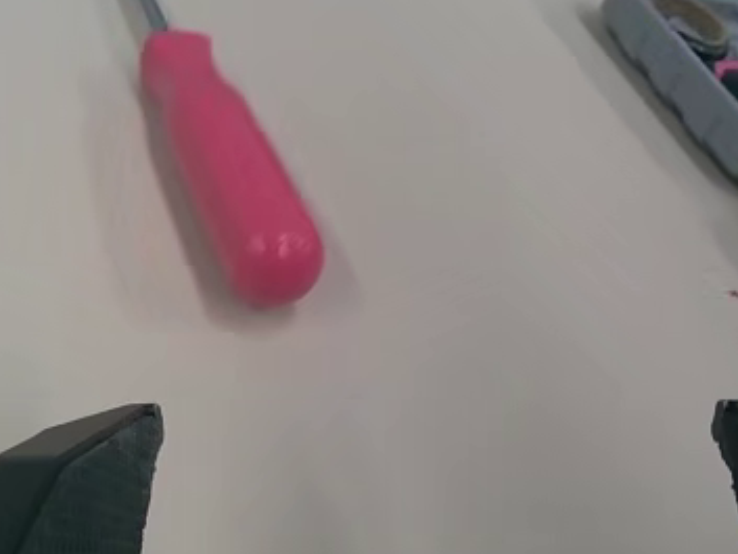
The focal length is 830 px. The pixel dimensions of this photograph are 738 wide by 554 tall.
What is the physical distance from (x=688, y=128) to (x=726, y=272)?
7.3cm

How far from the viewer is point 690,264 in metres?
0.246

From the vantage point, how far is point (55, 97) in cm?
20.1

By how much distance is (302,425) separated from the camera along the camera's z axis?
16.0cm

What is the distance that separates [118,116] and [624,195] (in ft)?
0.497

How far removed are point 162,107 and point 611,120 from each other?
0.536 ft

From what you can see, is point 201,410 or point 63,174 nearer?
point 201,410

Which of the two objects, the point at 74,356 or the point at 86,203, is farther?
the point at 86,203

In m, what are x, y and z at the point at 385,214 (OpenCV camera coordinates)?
(0.004, -0.016, 0.214)

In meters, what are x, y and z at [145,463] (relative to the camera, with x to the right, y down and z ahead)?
(-0.026, 0.021, 0.093)

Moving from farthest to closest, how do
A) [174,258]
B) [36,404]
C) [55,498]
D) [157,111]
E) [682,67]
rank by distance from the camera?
[682,67] → [157,111] → [174,258] → [36,404] → [55,498]

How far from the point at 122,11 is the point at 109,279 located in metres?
0.100

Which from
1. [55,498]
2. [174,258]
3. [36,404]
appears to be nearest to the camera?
[55,498]

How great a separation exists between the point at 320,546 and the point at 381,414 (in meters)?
0.034

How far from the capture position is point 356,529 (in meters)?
0.148

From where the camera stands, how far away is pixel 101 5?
0.234 m

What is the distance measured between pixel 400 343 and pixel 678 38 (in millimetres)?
193

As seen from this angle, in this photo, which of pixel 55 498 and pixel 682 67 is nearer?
pixel 55 498

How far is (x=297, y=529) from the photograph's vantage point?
0.472 feet

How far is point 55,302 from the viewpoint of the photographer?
16.0 centimetres

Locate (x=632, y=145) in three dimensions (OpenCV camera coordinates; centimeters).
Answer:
(9.0, -4.4, 28.5)

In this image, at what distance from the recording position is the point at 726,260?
0.838 ft

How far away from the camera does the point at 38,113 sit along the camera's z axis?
0.194 meters
